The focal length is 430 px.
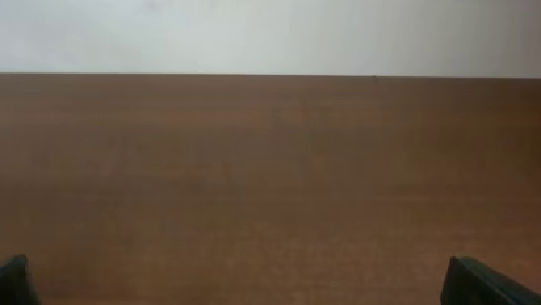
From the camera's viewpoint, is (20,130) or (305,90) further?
(305,90)

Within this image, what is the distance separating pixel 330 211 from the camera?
0.38m

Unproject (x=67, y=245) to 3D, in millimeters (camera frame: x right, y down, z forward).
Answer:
(-157, 71, 324)

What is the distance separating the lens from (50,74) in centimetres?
58.8

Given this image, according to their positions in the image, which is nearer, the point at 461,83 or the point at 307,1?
the point at 307,1

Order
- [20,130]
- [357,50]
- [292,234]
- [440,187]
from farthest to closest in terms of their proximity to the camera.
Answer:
[357,50]
[20,130]
[440,187]
[292,234]

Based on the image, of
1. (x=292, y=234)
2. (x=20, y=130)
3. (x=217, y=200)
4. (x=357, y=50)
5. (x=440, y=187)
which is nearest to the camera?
(x=292, y=234)

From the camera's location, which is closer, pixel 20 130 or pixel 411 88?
pixel 20 130

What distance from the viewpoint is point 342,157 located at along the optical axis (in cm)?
45.4

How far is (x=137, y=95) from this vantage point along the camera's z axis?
1.792 feet

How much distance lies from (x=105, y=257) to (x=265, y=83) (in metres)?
0.35

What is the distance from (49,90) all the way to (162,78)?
0.497 ft

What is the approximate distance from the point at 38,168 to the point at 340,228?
28.9cm

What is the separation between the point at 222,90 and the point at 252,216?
0.26 m

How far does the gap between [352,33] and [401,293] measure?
402 millimetres

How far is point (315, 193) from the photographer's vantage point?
1.309 feet

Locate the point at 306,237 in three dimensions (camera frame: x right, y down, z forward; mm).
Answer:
(28, 67, 350)

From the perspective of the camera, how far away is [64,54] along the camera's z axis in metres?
0.58

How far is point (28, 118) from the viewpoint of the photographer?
479 millimetres

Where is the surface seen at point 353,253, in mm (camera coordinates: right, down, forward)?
(64, 77, 340)

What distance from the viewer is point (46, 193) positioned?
0.37m

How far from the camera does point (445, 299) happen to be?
0.10 metres

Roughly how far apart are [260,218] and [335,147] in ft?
0.47
